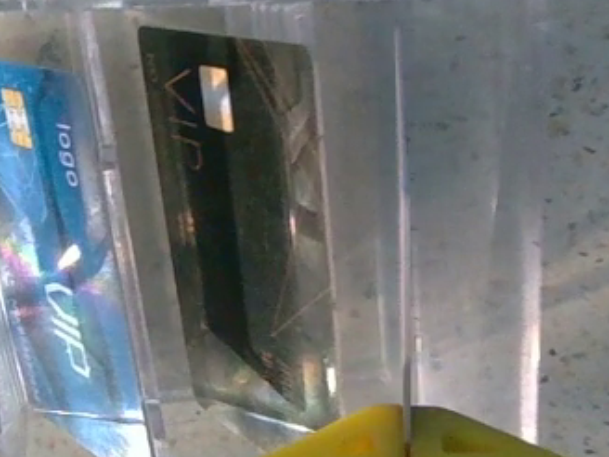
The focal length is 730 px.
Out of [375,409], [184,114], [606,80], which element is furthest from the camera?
[606,80]

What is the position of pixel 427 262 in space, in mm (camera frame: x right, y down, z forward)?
(31, 8, 179)

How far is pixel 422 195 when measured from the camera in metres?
0.17

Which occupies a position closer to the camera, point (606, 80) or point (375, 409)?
point (375, 409)

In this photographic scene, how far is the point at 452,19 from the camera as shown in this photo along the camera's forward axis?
0.514ft

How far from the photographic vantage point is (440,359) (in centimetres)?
19.0

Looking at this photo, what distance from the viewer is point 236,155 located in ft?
0.41

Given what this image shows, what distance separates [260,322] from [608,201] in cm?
9.3

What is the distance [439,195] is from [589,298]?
51 millimetres

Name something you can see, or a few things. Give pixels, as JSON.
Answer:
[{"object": "clear tray", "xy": [470, 184]}, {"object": "blue credit card", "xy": [34, 221]}]

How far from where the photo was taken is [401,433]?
0.267 ft

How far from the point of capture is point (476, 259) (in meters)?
0.18

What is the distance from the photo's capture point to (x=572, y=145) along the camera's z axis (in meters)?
0.17

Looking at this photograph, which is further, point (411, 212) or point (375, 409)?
point (411, 212)

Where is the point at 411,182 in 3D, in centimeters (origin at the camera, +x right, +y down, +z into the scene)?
(2.5, -1.1, 17.0)

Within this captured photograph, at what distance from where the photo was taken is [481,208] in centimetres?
17.4

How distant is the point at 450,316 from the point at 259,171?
0.271ft
